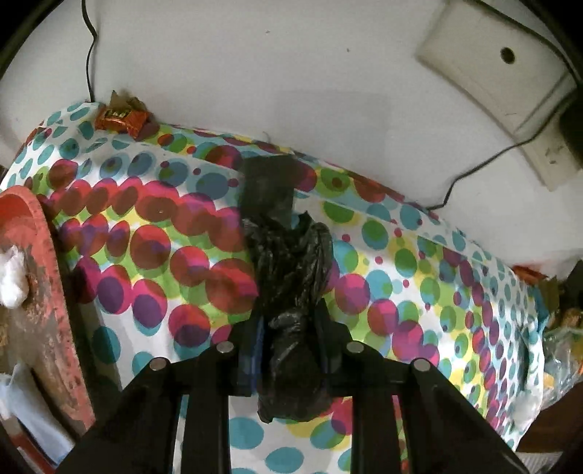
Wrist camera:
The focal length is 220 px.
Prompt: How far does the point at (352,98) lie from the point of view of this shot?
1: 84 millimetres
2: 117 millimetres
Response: 2

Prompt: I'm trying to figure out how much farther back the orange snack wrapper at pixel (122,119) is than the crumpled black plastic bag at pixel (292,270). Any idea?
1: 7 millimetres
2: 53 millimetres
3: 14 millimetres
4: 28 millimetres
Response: 4

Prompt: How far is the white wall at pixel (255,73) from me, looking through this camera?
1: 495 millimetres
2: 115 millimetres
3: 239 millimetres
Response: 2

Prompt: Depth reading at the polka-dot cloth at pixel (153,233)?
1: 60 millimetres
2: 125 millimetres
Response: 2

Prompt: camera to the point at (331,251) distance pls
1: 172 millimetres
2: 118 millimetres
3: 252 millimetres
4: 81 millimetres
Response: 2

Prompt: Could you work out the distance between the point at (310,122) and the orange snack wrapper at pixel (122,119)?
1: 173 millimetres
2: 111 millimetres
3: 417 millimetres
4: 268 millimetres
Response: 1

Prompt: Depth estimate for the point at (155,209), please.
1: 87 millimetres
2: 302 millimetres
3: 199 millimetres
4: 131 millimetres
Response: 4

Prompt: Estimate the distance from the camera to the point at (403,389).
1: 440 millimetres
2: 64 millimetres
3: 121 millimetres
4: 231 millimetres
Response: 2

